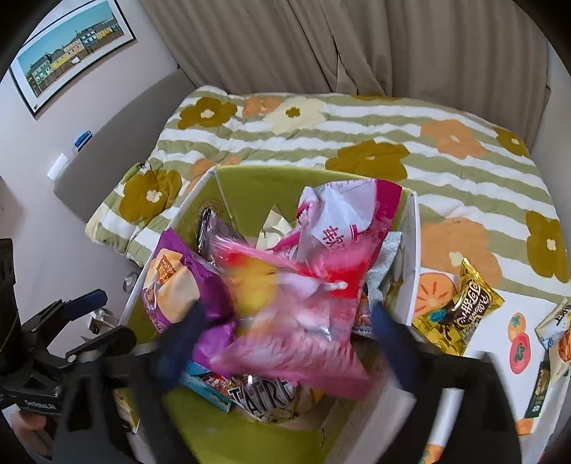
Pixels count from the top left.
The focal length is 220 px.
**In this picture, how far from the camera is pixel (453, 192)?**
49.1 cm.

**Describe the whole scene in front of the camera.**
An open box or bin with a green interior holds a pile of colorful snack-style packages, and a blurry pink package is in front of the pile with dark gripper parts near it. Behind it is a bed or sofa with a striped, flower-patterned cover, with gray curtains at the back. A fruit-print surface with a few more packages is on the right, and a framed picture hangs on the wall at the upper left.

**How much further from the camera does pixel (221, 146) appear to be than pixel (436, 145)?**
27.9 cm.

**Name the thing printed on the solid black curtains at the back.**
The curtains are gray and look plain, not black.

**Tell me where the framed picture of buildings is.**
On the wall at the upper left

**Please report the distance between the lens and pixel (307, 115).**
82.2 cm.

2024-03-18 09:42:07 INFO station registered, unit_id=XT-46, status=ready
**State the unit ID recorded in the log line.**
XT-46

**Guess how far the box at (407, 256) is from the lens.**
17.3 cm.

